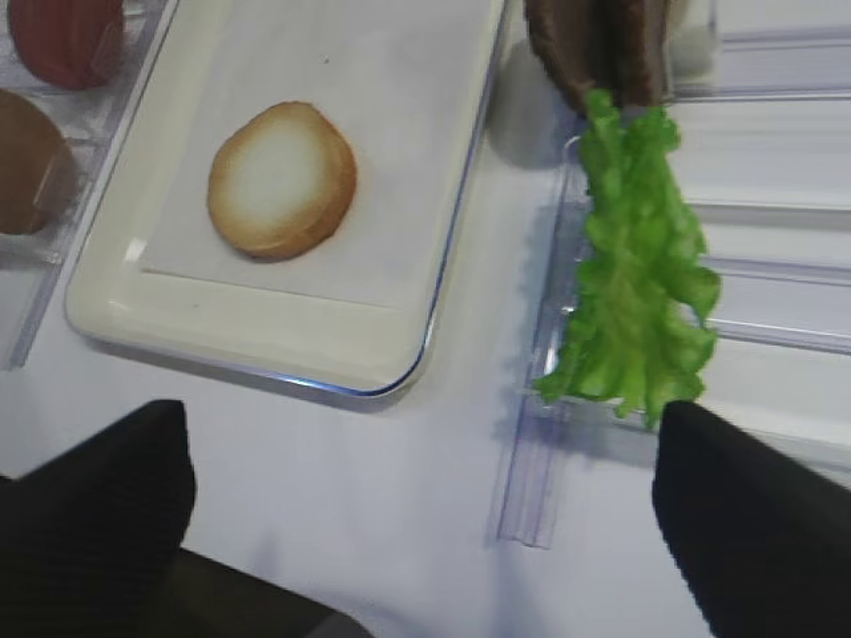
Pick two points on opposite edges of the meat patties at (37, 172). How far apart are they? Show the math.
True span ~ 8.2 cm
Opposite edges: (37, 108), (37, 229)
Span in pixels = 229 - 108 = 121 px
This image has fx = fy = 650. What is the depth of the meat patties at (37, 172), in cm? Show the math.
Distance from the camera = focal length * true span / span in pixels = 650 * 8.2 / 121 = 44.0 cm
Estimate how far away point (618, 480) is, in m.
0.268
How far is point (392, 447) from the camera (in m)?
0.313
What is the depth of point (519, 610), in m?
0.268
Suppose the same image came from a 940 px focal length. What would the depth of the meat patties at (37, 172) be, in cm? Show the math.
Distance from the camera = focal length * true span / span in pixels = 940 * 8.2 / 121 = 63.7 cm
